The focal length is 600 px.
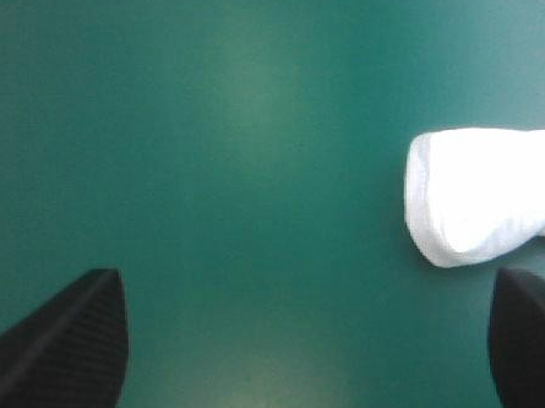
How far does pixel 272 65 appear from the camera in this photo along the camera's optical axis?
1.063 ft

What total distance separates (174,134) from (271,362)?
0.439 ft

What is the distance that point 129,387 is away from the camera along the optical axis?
1.039 feet

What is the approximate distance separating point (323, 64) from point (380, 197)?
0.079 meters

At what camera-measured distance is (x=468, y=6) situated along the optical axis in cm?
28.8

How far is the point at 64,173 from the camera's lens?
36.2cm

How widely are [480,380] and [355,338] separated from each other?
55 millimetres

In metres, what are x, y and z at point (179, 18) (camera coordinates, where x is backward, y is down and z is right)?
(-0.355, -0.110, -0.055)

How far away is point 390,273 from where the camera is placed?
0.910 feet

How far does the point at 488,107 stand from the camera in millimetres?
275

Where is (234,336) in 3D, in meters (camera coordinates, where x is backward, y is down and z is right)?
(-0.300, 0.063, -0.018)

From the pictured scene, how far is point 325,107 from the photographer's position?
0.307m

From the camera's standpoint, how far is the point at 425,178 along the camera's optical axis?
0.243 m

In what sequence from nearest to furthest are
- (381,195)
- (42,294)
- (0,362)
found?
(0,362), (381,195), (42,294)

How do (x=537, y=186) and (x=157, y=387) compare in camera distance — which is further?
(x=157, y=387)

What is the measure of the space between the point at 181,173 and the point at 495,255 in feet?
0.556

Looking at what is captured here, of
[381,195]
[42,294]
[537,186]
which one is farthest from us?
[42,294]

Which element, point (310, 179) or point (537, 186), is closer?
point (537, 186)

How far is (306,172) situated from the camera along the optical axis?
0.996ft

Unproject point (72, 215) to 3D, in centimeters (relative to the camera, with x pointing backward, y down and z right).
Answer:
(-35.3, 0.6, -11.3)

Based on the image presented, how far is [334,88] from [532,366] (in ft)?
0.733

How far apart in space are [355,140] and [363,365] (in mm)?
105
